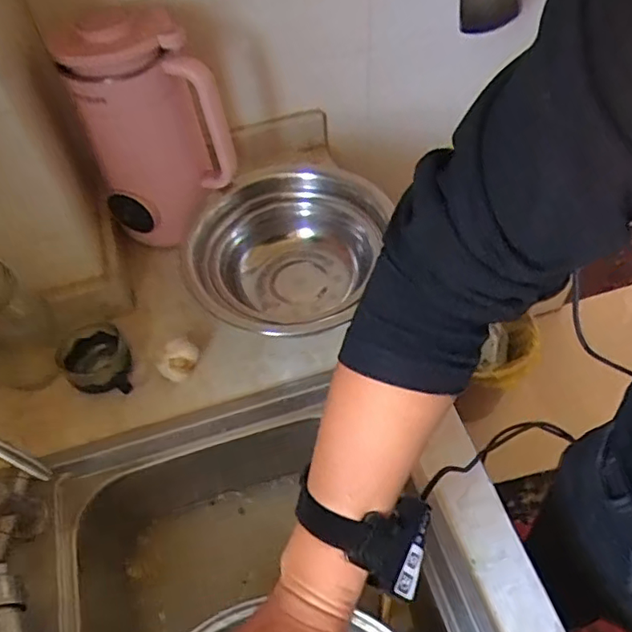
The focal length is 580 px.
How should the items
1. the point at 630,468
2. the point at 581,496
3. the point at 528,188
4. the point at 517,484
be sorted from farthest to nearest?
the point at 517,484 → the point at 581,496 → the point at 630,468 → the point at 528,188

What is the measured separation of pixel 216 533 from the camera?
73.4 centimetres

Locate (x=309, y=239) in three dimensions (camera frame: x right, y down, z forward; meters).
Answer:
(-0.009, -0.103, 0.780)

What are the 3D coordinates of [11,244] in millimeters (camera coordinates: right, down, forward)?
(-340, -80, 647)

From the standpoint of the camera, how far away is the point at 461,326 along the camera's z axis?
14.36 inches

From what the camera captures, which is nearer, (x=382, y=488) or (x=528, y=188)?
(x=528, y=188)

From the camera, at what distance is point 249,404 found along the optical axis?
663 mm

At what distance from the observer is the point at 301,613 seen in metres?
0.376

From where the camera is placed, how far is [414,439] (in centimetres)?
37.9

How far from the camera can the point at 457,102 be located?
0.972 m

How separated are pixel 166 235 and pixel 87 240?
12.7 centimetres

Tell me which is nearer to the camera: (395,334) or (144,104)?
(395,334)

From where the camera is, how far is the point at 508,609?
1.739 ft

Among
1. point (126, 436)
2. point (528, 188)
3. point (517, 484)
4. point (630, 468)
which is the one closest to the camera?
point (528, 188)

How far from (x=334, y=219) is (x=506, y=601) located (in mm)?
481

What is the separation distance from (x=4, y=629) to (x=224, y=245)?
463 mm

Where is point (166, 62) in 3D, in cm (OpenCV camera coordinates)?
(-16.2, -27.5, 62.8)

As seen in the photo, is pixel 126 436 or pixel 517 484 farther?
pixel 517 484

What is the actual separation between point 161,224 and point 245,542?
0.431 m

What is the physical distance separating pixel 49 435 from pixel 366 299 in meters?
0.455

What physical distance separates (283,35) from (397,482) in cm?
60.2

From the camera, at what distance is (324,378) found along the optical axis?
2.189 ft

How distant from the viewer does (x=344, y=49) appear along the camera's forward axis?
2.764 ft
